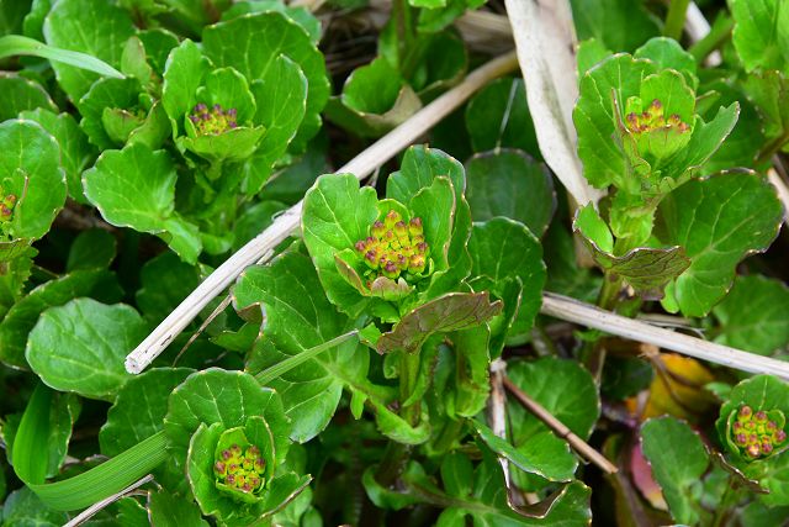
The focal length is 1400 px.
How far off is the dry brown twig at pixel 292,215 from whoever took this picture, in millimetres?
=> 471
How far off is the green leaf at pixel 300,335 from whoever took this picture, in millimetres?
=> 419
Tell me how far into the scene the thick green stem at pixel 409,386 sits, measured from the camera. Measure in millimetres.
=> 427
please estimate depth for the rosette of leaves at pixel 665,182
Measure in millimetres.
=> 412
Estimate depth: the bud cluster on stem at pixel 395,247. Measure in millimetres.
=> 398
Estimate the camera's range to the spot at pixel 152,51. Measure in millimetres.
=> 486
